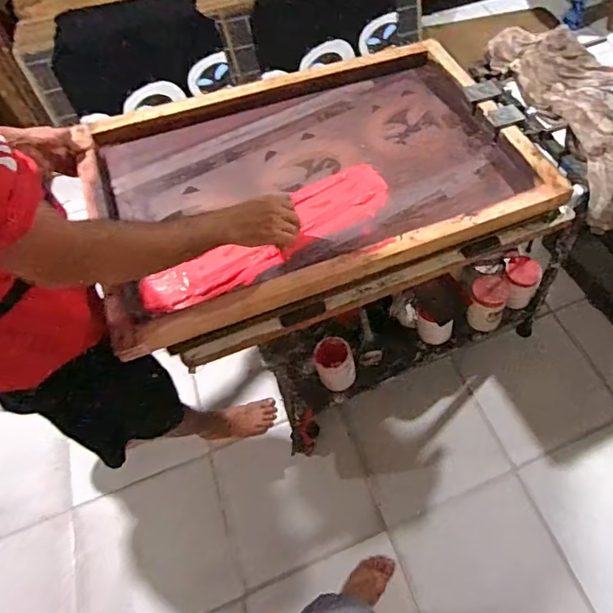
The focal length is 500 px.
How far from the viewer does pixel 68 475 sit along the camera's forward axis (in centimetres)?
168.2

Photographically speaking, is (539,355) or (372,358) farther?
(539,355)

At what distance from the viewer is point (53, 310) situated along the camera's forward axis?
0.86 m

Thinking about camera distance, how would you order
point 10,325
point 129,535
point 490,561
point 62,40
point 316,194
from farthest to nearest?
1. point 62,40
2. point 129,535
3. point 490,561
4. point 316,194
5. point 10,325

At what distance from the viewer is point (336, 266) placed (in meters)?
0.90

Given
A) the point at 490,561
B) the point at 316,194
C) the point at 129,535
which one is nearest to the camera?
the point at 316,194

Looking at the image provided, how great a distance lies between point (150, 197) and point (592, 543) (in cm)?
139.4

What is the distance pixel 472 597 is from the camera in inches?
51.87

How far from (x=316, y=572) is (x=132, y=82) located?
1.91 m

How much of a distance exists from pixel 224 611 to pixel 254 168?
1.16m

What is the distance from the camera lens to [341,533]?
1444mm

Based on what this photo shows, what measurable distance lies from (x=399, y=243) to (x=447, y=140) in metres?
0.33

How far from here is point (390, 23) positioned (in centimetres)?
198.1

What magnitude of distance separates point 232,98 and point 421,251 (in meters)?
0.62

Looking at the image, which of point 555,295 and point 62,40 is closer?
point 555,295

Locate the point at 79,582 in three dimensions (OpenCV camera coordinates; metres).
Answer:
(-0.591, 0.735, 1.487)

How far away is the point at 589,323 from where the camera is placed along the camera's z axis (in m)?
1.65

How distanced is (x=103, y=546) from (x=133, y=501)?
0.13 meters

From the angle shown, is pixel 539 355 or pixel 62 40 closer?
pixel 539 355

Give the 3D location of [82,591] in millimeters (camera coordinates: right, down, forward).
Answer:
(-576, 749, 1469)

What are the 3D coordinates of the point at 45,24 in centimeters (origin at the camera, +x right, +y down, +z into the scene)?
(-96.1, -106.8, 198.5)

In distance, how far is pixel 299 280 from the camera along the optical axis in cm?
88.8

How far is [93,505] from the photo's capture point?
1568 mm
